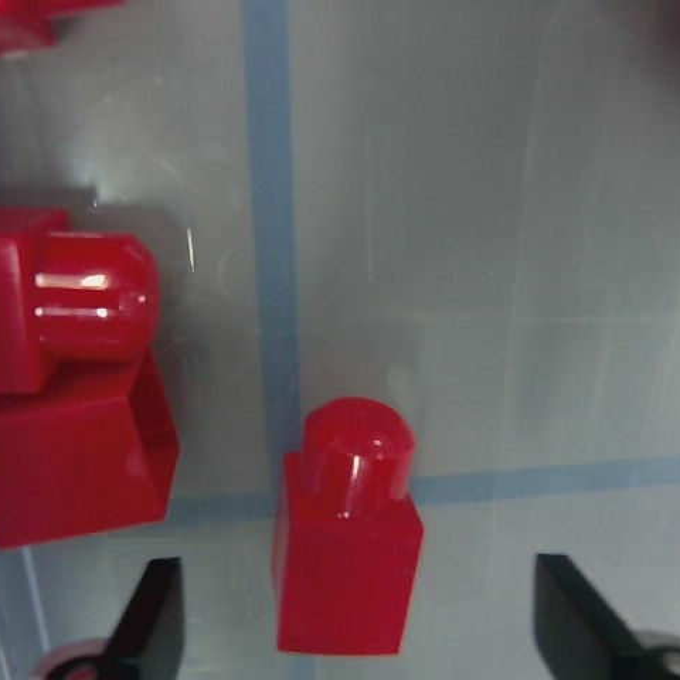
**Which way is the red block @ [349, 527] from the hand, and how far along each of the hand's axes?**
left: 2 mm / up: 18 mm / back: 12 mm

